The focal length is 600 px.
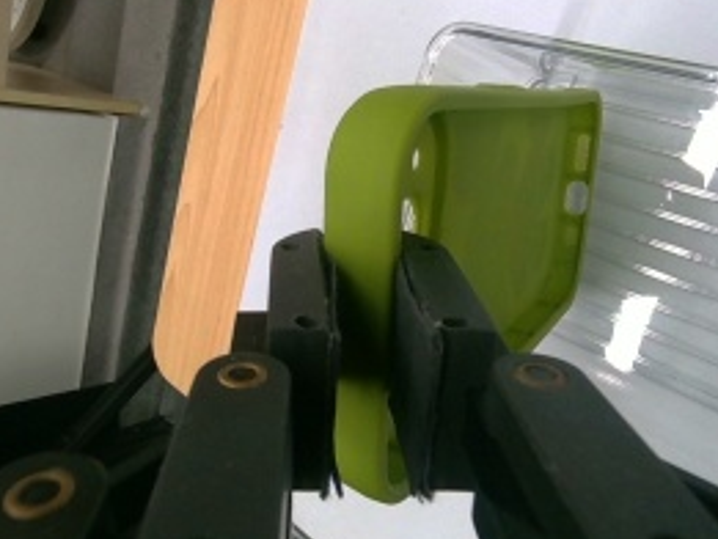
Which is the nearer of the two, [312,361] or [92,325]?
[312,361]

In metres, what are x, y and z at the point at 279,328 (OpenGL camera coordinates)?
(-0.011, -0.008, -0.077)

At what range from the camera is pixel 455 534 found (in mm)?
282

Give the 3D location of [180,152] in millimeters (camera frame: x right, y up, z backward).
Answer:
(-409, 266, -1318)

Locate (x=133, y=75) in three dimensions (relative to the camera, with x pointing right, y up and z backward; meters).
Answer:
(-0.547, 0.471, -1.380)

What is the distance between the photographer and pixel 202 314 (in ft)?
1.275

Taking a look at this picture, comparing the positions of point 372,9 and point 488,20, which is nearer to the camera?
point 488,20

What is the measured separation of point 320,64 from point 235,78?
8.1 centimetres

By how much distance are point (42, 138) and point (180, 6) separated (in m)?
0.418

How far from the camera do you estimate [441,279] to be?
0.091 m

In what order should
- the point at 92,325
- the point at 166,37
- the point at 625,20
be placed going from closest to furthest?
the point at 625,20, the point at 166,37, the point at 92,325

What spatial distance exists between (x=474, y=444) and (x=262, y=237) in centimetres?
26.6

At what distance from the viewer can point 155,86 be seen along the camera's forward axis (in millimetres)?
1341

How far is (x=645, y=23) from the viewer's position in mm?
214

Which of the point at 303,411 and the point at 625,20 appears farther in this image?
the point at 625,20

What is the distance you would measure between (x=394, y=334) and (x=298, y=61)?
0.242 m

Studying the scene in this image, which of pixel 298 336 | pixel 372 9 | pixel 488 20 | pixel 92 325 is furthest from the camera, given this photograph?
pixel 92 325

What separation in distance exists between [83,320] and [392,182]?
1.538m

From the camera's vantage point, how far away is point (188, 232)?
394mm

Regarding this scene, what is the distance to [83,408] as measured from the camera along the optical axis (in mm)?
1217

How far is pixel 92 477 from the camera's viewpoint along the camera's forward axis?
56 mm

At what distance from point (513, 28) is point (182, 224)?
0.813 feet

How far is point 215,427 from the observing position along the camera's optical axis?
62 millimetres
